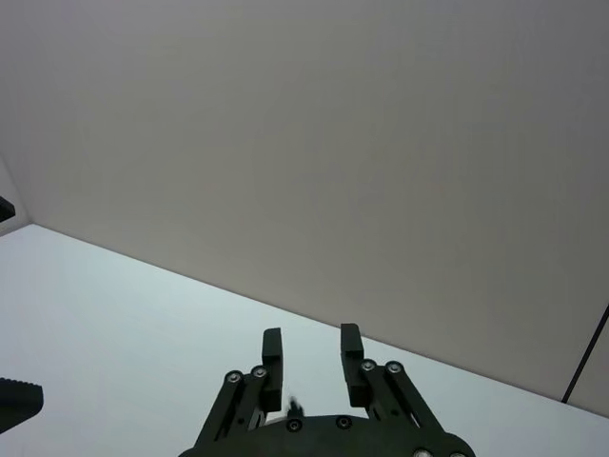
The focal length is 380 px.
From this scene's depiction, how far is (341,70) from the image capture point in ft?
1.170

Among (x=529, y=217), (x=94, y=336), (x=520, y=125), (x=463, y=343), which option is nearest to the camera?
(x=520, y=125)

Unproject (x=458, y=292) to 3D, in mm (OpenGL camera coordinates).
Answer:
(170, -70, -407)

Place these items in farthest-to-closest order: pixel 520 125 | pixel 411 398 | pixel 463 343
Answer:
pixel 463 343 > pixel 520 125 > pixel 411 398

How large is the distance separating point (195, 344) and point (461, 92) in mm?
426

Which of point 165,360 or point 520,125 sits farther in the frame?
point 165,360

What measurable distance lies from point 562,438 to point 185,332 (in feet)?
1.470

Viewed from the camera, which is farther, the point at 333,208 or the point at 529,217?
the point at 333,208

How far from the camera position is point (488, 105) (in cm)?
31.1

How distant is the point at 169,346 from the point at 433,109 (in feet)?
1.395

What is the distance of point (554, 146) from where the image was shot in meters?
0.303

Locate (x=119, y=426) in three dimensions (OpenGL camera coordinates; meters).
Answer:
(-0.199, -0.215, -0.405)

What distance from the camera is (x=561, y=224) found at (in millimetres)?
326

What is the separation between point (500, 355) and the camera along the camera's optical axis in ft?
1.368

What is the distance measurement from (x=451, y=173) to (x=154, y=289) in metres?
0.471

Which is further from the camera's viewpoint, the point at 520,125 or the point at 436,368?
the point at 436,368

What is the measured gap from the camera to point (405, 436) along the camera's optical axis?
3.99 inches

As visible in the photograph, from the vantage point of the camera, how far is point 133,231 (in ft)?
2.115

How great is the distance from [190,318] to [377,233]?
0.297 meters

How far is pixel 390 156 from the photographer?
373 millimetres

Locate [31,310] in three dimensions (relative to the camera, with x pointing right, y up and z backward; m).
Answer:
(-0.410, -0.124, -0.563)

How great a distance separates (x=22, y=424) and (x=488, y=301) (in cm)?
52.4

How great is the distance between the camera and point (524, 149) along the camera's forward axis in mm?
314
